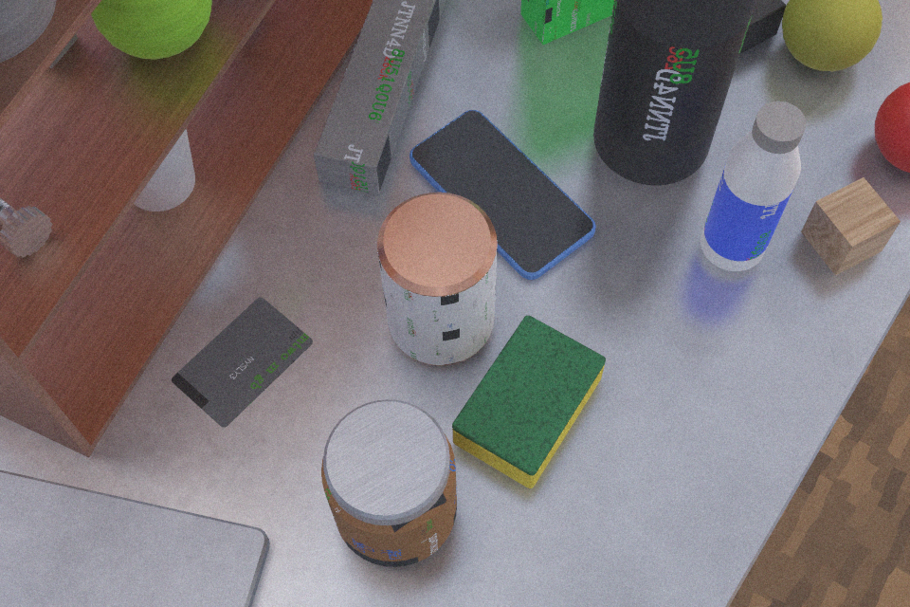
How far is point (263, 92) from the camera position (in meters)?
0.90

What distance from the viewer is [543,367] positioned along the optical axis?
760 millimetres

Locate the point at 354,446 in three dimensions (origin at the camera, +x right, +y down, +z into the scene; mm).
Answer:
(-58, 82, 666)

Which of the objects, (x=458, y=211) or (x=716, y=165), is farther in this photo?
(x=716, y=165)

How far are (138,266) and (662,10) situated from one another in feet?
1.31

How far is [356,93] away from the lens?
857 millimetres

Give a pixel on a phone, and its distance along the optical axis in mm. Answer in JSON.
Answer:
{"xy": [504, 193], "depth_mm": 850}

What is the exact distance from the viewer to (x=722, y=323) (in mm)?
808

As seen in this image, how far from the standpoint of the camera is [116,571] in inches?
28.42

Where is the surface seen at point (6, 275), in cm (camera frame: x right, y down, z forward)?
(-25.7, -1.6, 66.6)

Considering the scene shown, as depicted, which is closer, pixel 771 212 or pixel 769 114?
pixel 769 114

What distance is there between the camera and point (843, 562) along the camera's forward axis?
134.4cm

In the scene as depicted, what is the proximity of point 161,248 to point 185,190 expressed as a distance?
4.6 cm

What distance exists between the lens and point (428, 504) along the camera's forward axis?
654mm

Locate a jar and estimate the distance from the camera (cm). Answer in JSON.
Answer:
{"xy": [391, 482], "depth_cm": 65.6}

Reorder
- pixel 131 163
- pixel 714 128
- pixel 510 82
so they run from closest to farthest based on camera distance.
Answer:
1. pixel 131 163
2. pixel 714 128
3. pixel 510 82

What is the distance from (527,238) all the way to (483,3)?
22.7 cm

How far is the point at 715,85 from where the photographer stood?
76.7cm

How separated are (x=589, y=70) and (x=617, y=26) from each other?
15.9 cm
